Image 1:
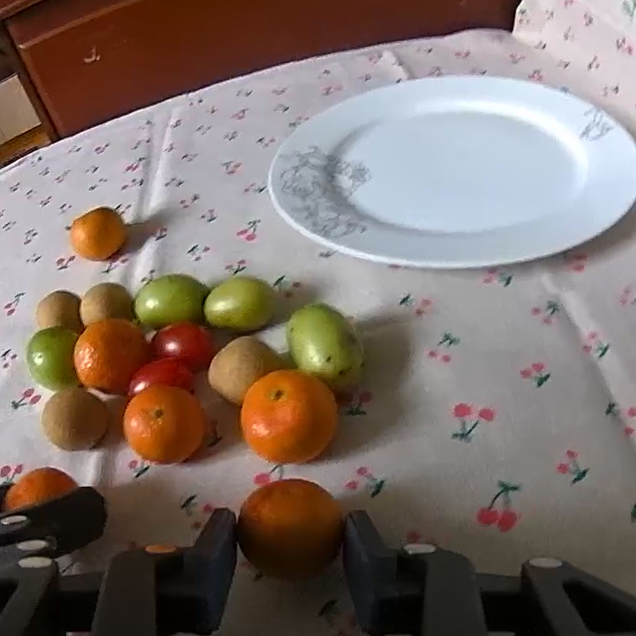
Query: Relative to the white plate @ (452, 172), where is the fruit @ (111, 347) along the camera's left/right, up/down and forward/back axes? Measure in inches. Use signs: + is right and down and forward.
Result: -6.4, 3.9, -2.2
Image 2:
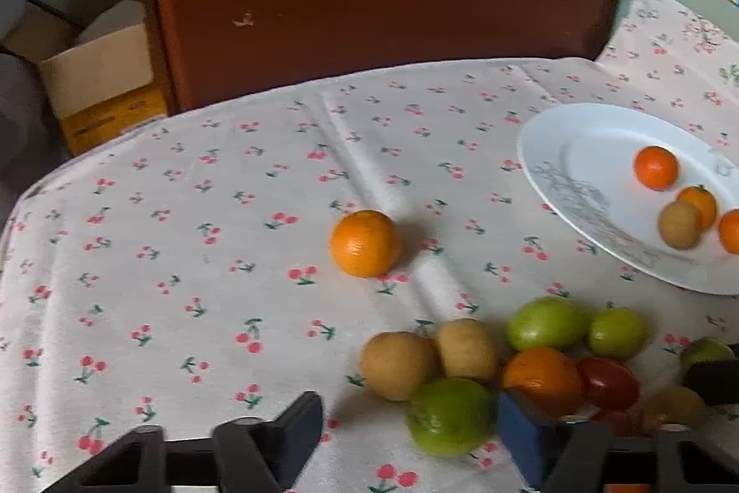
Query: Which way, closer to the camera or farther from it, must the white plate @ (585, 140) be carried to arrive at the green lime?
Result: closer
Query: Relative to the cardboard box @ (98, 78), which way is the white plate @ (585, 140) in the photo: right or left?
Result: right
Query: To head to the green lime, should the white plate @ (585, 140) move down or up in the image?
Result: down
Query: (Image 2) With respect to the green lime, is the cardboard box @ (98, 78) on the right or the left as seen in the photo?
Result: left
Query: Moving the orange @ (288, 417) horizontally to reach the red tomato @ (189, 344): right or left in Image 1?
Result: left
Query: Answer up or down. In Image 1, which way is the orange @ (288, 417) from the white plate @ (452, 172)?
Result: down
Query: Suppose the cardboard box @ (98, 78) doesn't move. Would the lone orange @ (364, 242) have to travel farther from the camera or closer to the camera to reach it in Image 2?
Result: farther
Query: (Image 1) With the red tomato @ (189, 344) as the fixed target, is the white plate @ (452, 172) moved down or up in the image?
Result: down
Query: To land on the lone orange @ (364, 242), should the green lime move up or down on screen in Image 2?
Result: up
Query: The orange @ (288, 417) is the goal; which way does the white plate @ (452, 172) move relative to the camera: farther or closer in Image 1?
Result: closer
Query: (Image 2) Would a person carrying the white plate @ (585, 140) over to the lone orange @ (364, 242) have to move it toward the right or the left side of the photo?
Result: left
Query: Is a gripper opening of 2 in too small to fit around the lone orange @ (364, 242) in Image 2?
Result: no
